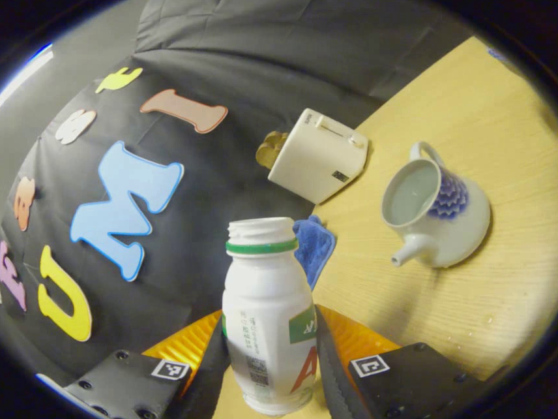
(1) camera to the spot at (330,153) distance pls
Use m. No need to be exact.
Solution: 0.37 m
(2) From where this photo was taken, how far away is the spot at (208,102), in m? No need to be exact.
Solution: 0.59 m
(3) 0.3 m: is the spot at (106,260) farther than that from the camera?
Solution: yep
